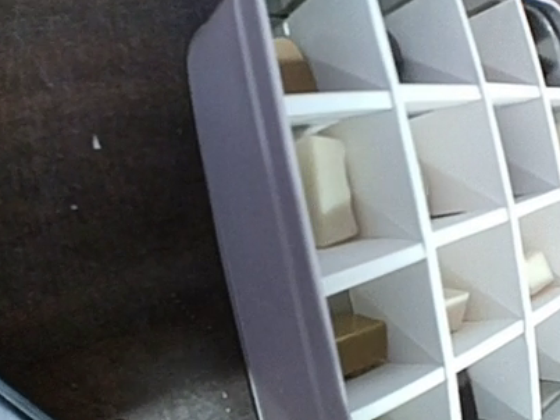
Q: At what distance from the camera does point (499, 15) appear, in mm? Roughly is fine.
A: 183 mm or so.
Q: What's the depth of the white divided box seen at (254, 278) in this frame, in mm? Roughly is fine.
A: I'd estimate 135 mm.
Q: Estimate depth: point (502, 309). Answer in mm. Roughly is fine.
A: 160 mm.
Q: From the camera, how far is point (63, 141), in mm? Roughly is fine.
A: I'd estimate 135 mm.
Q: Report the depth value at point (423, 128). Answer in mm. Roughly is fine.
A: About 179 mm from the camera.
Q: Between point (96, 14) and the white divided box seen at (254, 278), what's the distance, in mm? Roughly is fine.
A: That's roughly 104 mm.
Q: Is the camera more than 60 mm away from point (239, 71)? True or false?
A: True
